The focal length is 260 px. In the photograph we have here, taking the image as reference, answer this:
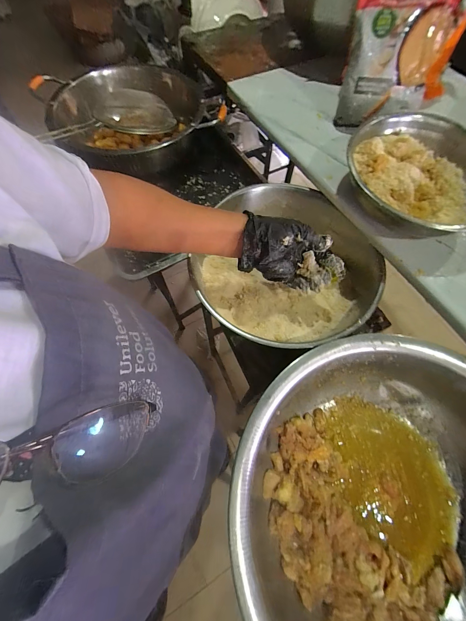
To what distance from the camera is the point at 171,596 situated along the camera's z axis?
0.860m

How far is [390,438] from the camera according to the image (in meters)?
0.417

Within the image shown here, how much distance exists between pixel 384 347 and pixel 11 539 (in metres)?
0.404

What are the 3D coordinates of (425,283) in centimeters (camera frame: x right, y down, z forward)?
(28.3, -4.0, 38.1)

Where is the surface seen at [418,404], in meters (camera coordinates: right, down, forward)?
(0.302, 0.153, 0.421)

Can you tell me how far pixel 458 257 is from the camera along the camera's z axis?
1.296 feet

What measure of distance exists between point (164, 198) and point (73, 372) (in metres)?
0.251

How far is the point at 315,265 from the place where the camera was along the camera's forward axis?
1.304 ft

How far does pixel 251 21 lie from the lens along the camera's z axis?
0.756m

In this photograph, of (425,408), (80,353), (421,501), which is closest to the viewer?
(80,353)

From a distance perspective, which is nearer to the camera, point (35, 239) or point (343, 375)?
point (35, 239)

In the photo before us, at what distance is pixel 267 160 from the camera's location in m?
1.199

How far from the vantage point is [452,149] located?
0.429 metres

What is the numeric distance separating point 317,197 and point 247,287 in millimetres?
225

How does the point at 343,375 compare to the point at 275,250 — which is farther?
the point at 343,375

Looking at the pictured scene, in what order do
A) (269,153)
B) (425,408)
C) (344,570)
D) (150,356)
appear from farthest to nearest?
(269,153)
(425,408)
(344,570)
(150,356)

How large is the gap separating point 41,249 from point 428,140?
59.6cm

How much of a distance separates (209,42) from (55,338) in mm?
901

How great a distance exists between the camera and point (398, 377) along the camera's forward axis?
1.347ft

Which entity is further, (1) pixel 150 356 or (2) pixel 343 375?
(2) pixel 343 375

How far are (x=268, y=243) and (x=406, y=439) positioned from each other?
38.1 cm

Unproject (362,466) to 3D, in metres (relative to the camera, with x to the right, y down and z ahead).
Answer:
(0.201, 0.240, 0.400)

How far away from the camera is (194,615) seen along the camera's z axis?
1.094m
